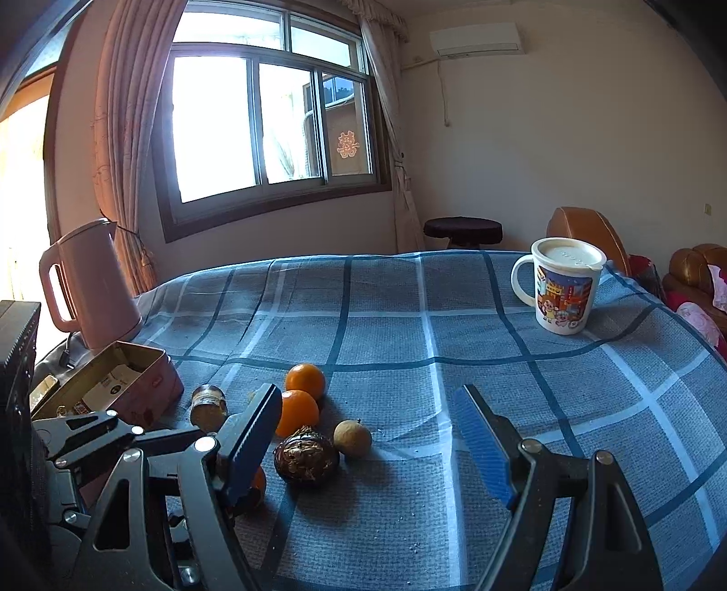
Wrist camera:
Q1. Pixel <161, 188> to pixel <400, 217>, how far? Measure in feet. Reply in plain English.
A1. Around 6.2 ft.

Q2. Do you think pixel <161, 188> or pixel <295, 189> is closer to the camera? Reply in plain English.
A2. That's pixel <161, 188>.

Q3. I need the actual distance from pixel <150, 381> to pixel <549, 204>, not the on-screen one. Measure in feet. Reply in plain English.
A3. Best guess: 8.1 ft.

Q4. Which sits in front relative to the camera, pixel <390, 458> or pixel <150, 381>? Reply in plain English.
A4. Pixel <390, 458>, I think.

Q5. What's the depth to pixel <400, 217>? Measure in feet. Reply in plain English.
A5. Depth: 7.6 ft.

